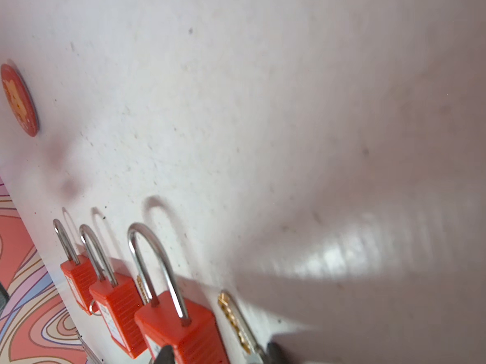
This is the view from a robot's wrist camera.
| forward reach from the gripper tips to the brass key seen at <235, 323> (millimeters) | 12 |
